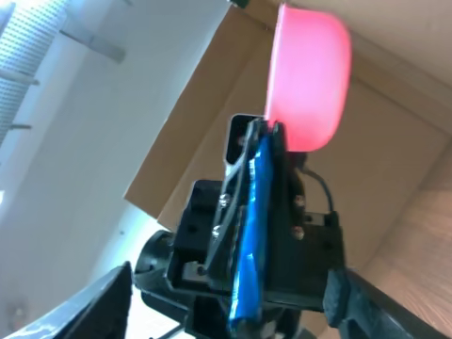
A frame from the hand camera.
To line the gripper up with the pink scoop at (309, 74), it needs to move 33 mm right.
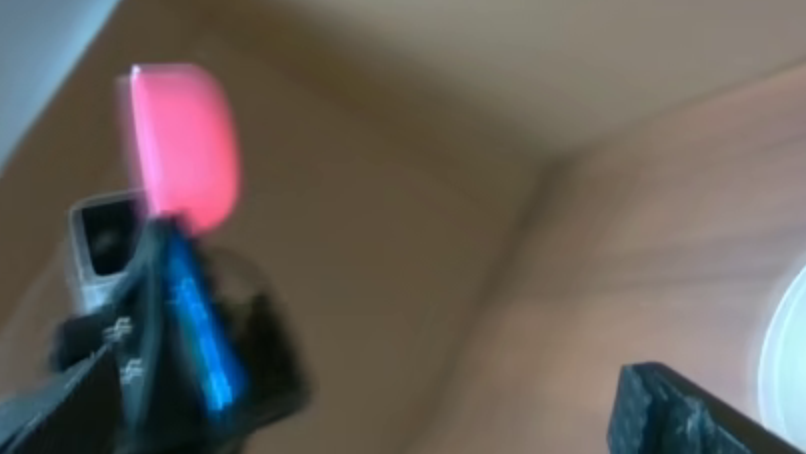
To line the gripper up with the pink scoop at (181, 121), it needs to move 75 mm left.
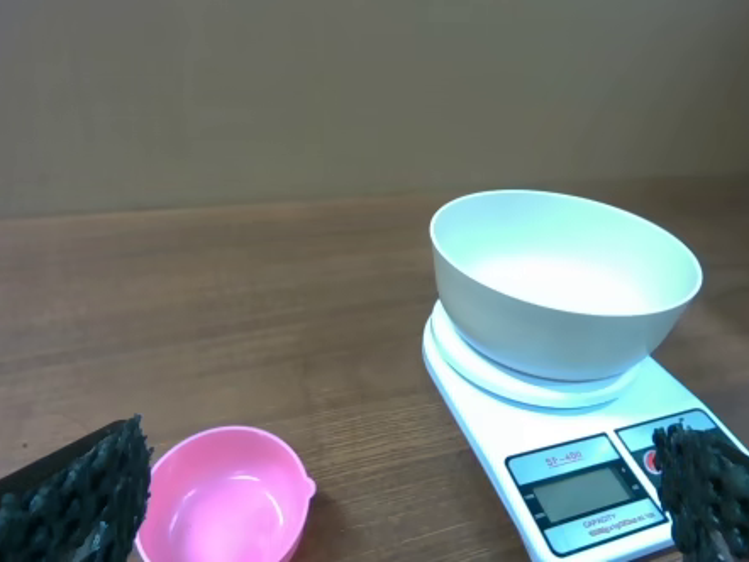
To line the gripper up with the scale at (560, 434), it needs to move 82 mm right.
